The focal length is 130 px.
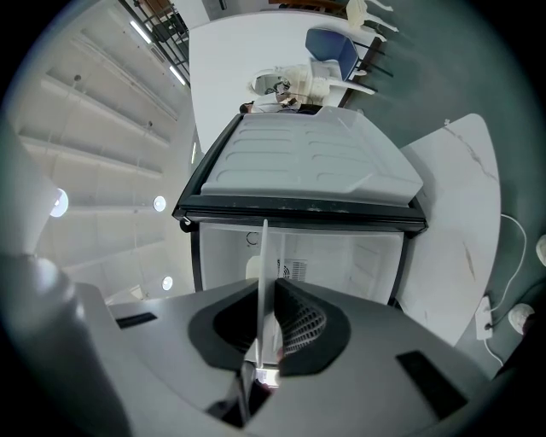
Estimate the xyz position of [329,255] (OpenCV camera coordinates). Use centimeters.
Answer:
(20.2, 14.4, 42.9)

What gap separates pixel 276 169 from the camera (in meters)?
0.23

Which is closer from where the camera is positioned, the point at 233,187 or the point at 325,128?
the point at 233,187

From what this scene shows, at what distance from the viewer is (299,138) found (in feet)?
0.93

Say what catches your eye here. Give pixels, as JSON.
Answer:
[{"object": "plate", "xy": [263, 255]}]

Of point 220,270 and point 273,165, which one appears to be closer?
point 273,165

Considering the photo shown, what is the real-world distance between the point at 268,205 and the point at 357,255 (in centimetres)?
39.3

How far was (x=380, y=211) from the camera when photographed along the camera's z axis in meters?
0.17

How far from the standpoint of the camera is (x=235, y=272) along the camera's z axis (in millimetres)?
401

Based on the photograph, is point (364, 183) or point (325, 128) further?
point (325, 128)

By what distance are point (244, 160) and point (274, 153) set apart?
65mm

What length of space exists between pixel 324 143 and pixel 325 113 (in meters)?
0.16

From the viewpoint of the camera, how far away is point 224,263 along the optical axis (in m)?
0.32

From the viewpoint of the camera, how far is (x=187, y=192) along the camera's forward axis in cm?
18.8

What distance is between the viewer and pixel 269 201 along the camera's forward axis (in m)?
0.18

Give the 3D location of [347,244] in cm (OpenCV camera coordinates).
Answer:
(27.0, 10.6, 42.5)

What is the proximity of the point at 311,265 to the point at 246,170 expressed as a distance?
0.38 m

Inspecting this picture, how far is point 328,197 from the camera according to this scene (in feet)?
0.61
